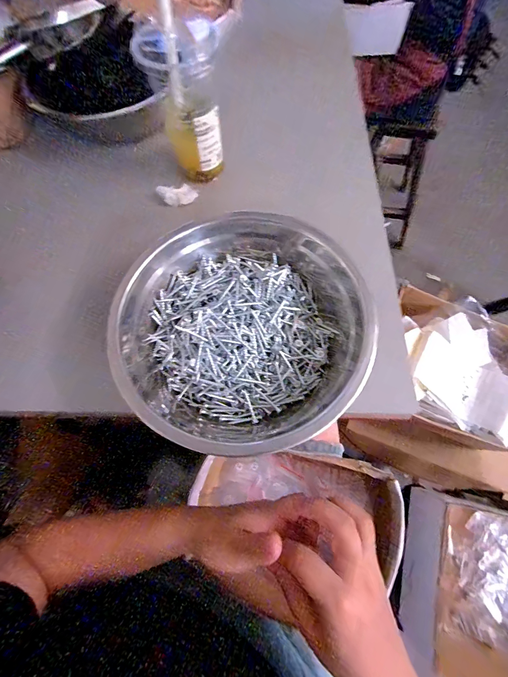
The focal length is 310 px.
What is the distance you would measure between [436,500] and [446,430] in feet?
0.522

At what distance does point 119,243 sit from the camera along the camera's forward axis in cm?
55.7

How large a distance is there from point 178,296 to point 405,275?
1211mm

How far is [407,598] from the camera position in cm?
46.4

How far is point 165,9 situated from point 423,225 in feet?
3.711

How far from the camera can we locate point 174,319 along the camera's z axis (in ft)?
1.090

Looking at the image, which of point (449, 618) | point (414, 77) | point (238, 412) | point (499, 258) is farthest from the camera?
point (499, 258)

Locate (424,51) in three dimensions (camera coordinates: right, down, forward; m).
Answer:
(0.438, -0.738, 0.788)

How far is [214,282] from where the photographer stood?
34.7cm

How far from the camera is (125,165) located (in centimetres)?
50.9

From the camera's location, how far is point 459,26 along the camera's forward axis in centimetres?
73.8

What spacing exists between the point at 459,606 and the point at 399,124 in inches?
45.79

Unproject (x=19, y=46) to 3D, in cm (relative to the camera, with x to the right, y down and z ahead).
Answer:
(-31.9, -39.7, 41.5)

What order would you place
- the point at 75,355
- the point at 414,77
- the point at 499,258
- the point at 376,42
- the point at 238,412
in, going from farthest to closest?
the point at 499,258
the point at 414,77
the point at 376,42
the point at 75,355
the point at 238,412

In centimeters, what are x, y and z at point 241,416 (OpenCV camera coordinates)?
(-1.2, 7.8, 30.6)

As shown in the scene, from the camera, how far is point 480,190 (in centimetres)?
95.9

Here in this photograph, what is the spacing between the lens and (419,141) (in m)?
0.983

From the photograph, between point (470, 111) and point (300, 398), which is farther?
point (470, 111)

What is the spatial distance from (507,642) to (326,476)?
360mm

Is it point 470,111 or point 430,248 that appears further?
point 430,248

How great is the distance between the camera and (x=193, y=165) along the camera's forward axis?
43.1 centimetres

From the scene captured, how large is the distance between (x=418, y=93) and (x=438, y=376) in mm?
813
